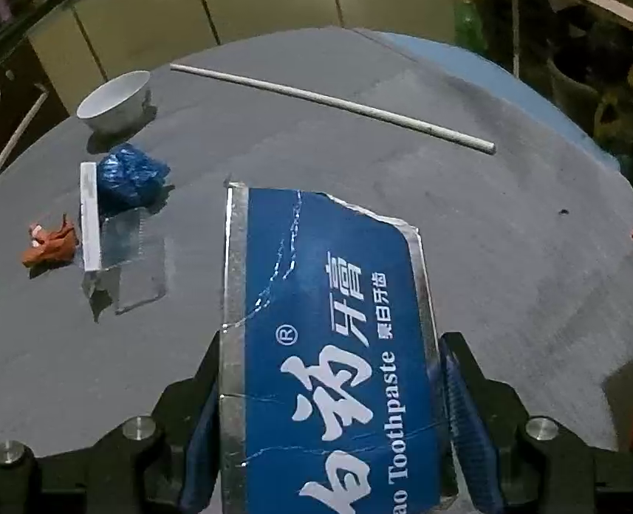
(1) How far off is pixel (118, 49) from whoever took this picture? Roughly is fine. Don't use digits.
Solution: One thousand three hundred thirty-four millimetres
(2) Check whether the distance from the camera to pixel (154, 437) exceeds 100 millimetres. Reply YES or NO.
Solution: NO
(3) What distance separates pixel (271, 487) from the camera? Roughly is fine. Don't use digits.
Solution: Eighty-three millimetres
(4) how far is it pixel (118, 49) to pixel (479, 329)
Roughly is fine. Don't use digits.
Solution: One thousand five hundred seventeen millimetres
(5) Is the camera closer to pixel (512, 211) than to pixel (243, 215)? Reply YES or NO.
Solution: NO
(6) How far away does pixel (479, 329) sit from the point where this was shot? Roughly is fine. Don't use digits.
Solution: Two hundred eighty millimetres
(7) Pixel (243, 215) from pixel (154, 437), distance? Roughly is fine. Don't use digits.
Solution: Fifty-six millimetres
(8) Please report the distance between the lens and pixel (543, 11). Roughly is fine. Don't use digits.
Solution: Nine hundred seventy-nine millimetres
